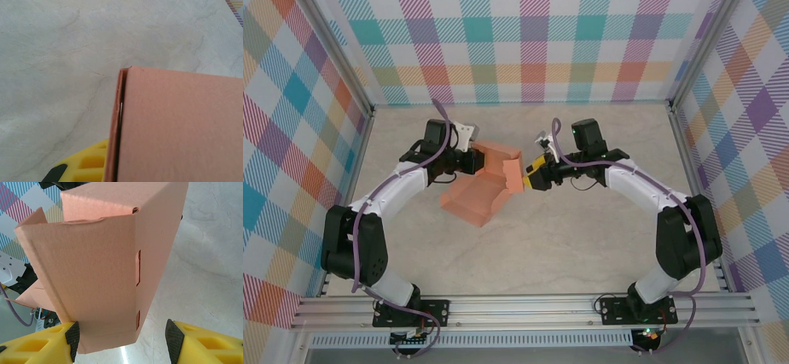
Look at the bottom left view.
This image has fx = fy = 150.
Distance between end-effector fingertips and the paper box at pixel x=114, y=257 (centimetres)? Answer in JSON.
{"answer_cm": 4.8}
